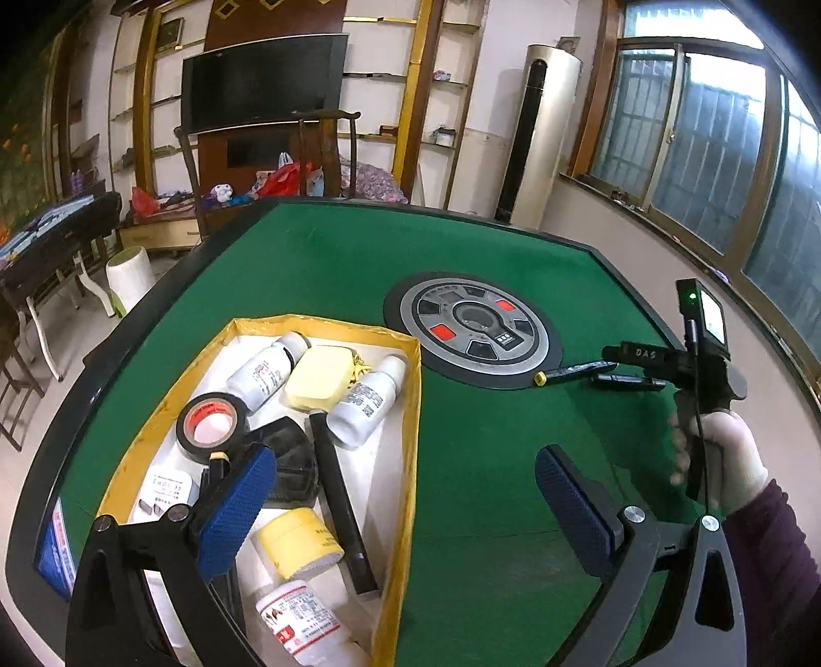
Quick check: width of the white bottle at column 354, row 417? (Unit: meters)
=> 0.033 meters wide.
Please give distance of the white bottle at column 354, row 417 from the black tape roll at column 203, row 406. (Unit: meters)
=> They're about 0.127 meters apart.
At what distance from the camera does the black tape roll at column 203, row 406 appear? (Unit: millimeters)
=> The depth is 215 millimeters.
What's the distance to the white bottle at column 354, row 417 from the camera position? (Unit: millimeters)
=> Around 216 millimeters.
